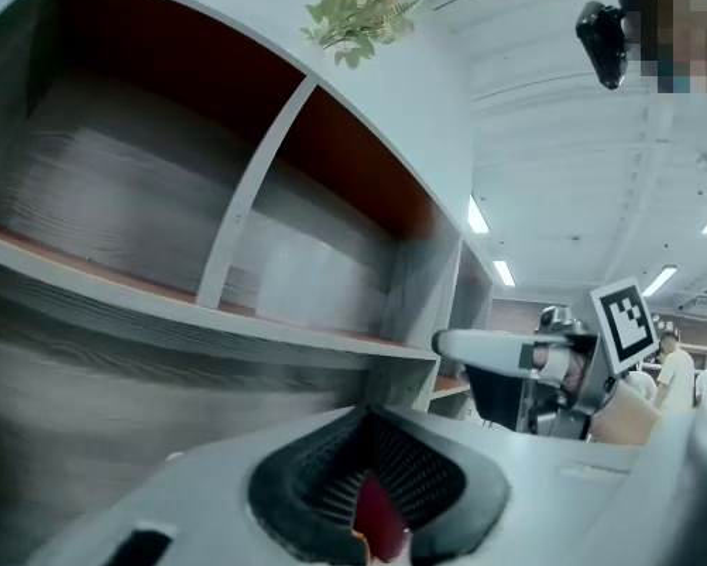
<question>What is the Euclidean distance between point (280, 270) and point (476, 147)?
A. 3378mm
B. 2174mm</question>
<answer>B</answer>
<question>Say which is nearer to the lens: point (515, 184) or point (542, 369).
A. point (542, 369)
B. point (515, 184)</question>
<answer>A</answer>
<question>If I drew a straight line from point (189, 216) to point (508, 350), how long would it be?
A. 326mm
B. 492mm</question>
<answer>A</answer>
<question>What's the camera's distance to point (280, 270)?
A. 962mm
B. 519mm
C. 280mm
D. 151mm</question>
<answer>C</answer>
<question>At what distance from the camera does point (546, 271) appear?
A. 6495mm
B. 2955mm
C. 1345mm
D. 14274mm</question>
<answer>B</answer>
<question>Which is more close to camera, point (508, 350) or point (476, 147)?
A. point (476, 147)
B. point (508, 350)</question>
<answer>B</answer>
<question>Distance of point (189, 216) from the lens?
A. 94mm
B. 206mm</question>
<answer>B</answer>
